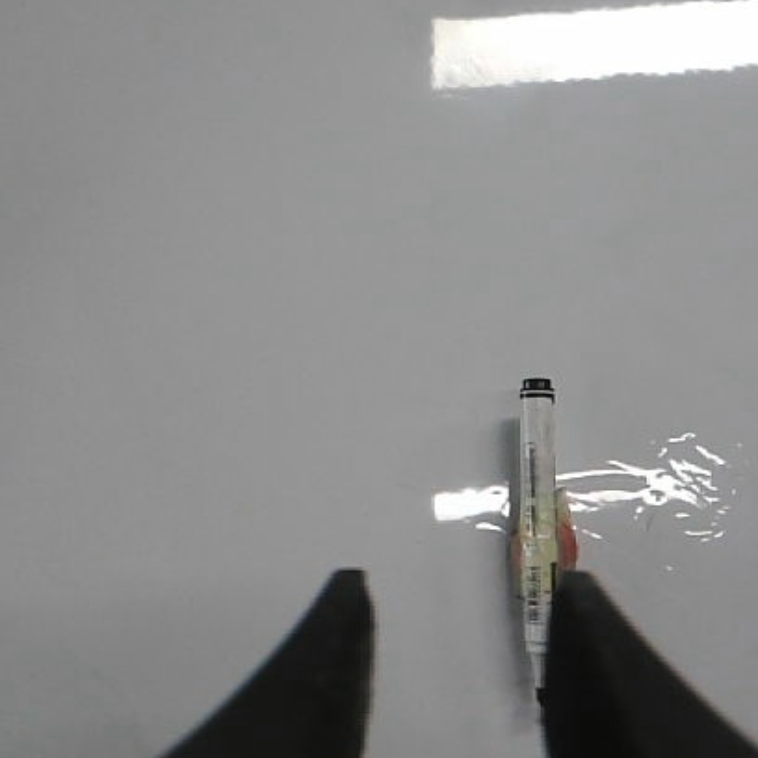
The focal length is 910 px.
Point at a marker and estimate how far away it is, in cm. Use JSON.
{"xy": [537, 537], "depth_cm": 39.4}
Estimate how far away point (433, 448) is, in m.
0.418
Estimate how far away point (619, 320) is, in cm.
43.6
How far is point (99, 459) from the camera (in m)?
0.405
